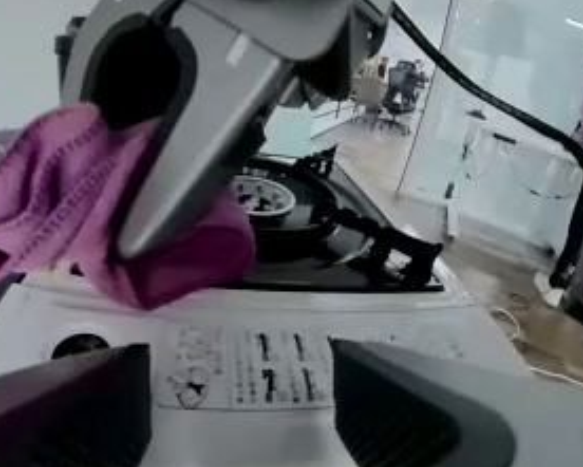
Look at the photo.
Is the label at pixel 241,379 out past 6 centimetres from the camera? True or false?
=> True
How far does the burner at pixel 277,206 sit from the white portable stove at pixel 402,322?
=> Estimated: 13.2 centimetres.
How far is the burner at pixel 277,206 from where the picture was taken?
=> It's about 25.4 centimetres away.
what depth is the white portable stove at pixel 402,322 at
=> Roughly 16.3 centimetres from the viewpoint.
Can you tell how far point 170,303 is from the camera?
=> Maybe 13.9 centimetres.
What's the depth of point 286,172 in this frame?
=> That's 30.0 centimetres.
